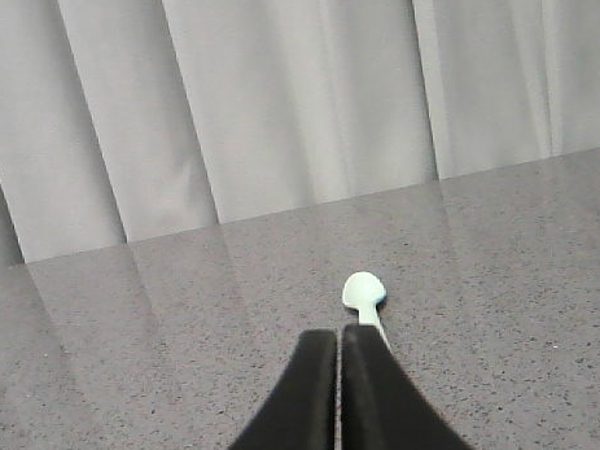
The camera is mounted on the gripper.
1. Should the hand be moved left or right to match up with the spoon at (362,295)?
Right.
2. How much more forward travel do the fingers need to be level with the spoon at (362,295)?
317 mm.
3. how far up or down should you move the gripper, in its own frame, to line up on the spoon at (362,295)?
Down 162 mm.
